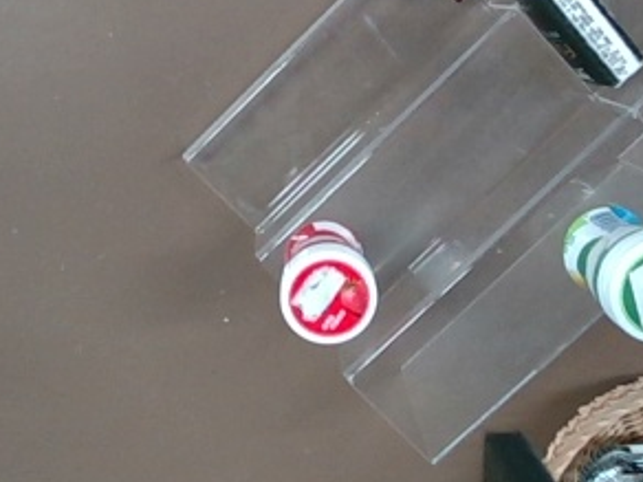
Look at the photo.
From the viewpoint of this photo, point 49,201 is 24.9 in away.
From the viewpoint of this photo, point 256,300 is 25.8 in away.
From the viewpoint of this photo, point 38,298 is 25.6 in away.
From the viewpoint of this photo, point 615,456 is 24.9 in away.
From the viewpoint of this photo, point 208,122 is 24.4 in away.
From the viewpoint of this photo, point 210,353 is 26.0 in away.
